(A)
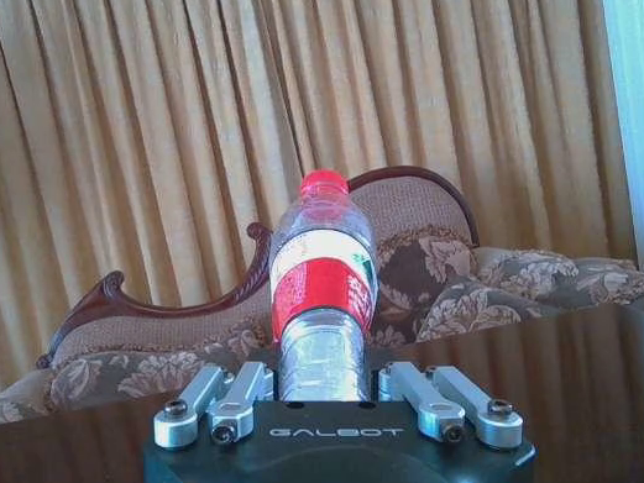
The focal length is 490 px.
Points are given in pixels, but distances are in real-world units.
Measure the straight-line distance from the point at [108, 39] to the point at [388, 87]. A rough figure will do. 4 ft
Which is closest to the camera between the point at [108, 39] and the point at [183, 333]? the point at [183, 333]
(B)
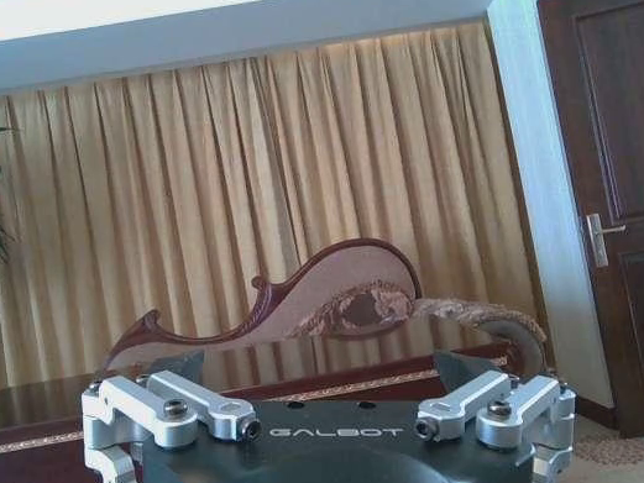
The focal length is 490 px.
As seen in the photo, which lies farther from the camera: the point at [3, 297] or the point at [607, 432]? the point at [3, 297]
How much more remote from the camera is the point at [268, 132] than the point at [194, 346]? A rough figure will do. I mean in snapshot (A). 2 ft
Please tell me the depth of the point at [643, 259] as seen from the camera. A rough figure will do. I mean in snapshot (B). 7 ft
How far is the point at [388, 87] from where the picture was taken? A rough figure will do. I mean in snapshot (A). 8 ft
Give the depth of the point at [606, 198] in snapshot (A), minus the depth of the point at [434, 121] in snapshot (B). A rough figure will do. -2 ft
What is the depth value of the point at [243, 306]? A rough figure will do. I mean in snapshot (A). 6 ft
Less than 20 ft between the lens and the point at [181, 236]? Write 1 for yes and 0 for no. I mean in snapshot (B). 1
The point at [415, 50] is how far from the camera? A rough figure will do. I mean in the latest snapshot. 10 ft
